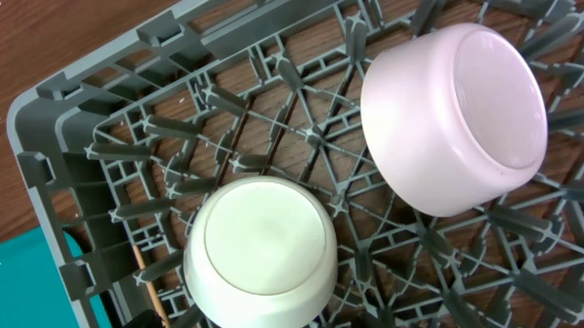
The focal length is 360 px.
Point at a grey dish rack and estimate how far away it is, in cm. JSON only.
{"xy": [59, 167], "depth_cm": 31.1}
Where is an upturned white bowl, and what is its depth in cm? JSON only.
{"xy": [260, 255], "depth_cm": 23.4}
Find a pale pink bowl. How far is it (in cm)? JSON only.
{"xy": [458, 111], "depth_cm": 18.0}
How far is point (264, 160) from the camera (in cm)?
30.2
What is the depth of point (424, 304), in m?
0.29
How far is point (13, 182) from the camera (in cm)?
41.4
